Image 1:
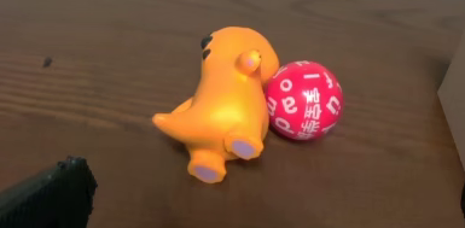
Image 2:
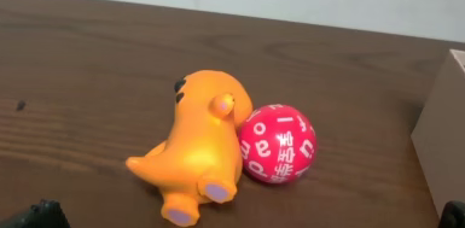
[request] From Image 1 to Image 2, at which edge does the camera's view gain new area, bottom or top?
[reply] top
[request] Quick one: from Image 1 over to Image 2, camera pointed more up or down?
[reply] up
